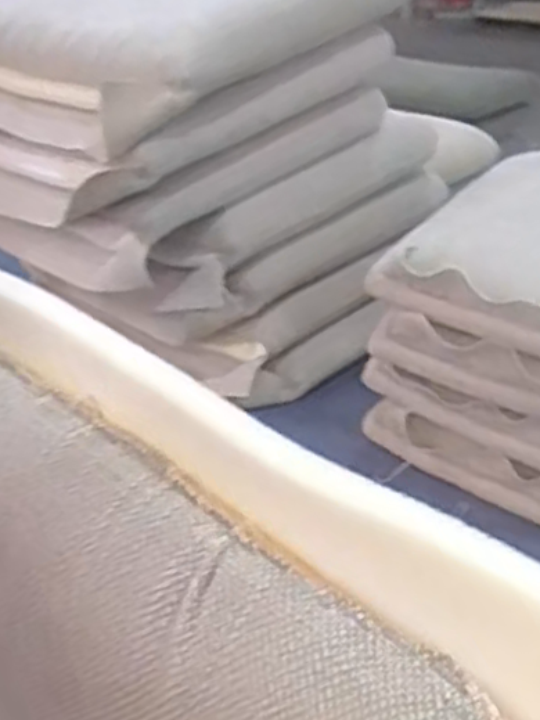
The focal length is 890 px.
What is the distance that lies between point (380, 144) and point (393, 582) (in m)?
0.974

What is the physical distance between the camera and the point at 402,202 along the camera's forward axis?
3.760ft

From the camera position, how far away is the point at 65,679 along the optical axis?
25.4cm

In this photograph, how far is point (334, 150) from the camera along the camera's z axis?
106.3 cm

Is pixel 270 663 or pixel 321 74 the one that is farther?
pixel 321 74

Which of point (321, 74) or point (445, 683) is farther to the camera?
point (321, 74)

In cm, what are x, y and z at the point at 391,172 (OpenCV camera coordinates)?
(15.2, -23.5, 112.9)

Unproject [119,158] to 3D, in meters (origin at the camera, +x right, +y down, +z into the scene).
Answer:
(-0.143, -0.191, 0.862)

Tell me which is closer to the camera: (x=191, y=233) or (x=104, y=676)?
(x=104, y=676)

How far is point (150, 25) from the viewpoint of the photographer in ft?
4.098

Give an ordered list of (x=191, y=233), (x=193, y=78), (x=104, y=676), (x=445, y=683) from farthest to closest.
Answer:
(x=191, y=233) > (x=193, y=78) > (x=104, y=676) > (x=445, y=683)

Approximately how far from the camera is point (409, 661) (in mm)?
190

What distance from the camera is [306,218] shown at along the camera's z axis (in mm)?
1050

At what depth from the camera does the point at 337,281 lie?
108.9 cm

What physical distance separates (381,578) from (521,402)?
2.041 feet

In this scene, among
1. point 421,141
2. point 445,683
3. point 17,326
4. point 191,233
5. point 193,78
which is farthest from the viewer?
point 421,141

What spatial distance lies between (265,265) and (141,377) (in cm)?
77.1

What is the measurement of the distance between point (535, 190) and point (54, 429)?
0.787 meters

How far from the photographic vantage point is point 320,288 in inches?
42.23

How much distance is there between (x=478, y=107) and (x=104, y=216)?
1.398 metres

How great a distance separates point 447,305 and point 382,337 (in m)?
0.075

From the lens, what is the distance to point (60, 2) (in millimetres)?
1187

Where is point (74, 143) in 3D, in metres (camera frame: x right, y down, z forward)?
(-0.202, -0.223, 0.934)
